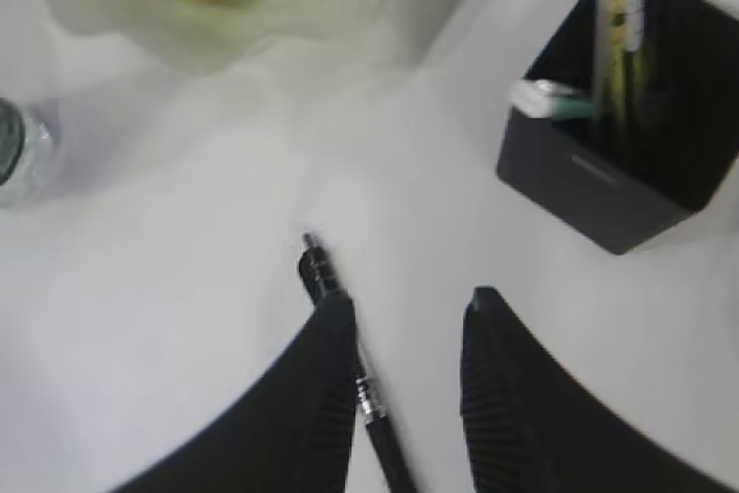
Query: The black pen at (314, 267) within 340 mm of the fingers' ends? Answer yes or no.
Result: Yes
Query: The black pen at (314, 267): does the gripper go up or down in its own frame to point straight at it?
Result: Down
